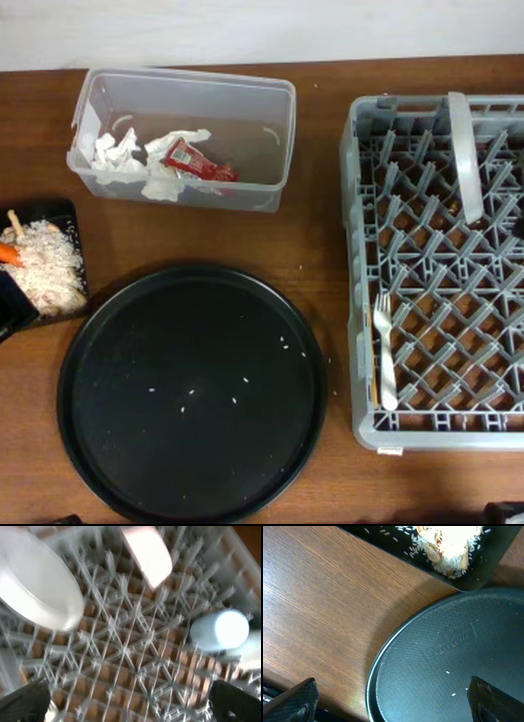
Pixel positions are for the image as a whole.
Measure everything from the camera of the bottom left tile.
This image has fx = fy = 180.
> Exceeds 10 cm in width: the light blue cup at 219,629?
no
> What's the physical length of the light blue cup at 219,629? Tell me briefly.
Maybe 10.4 cm.
> Tell me the distance from the viewpoint to the light blue cup at 219,629. Tell me briefly.
The depth is 28.1 cm.
> Please tell me whether the white-pink bowl at 147,550 or the plate at 29,580 is farther from the camera. Tell me briefly.
The white-pink bowl, I'd say.
